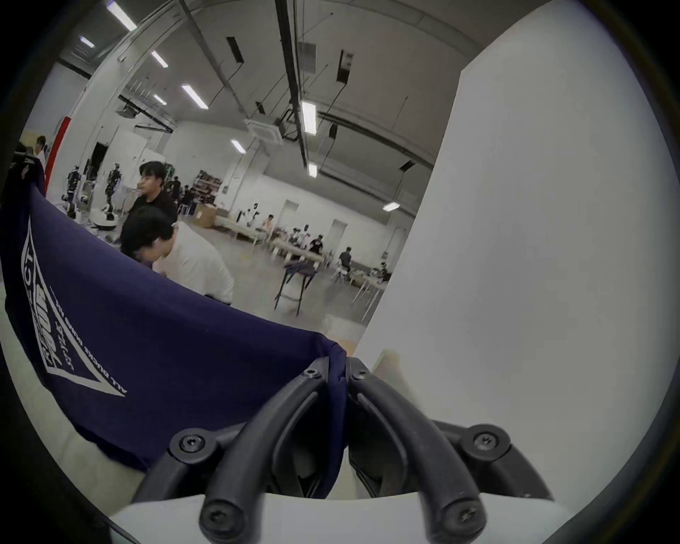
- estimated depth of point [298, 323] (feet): 9
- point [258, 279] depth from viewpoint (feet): 12
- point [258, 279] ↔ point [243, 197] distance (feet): 17
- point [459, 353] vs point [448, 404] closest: point [448, 404]
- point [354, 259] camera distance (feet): 27
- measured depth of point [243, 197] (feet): 23
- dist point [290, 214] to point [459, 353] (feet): 26
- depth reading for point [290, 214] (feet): 25
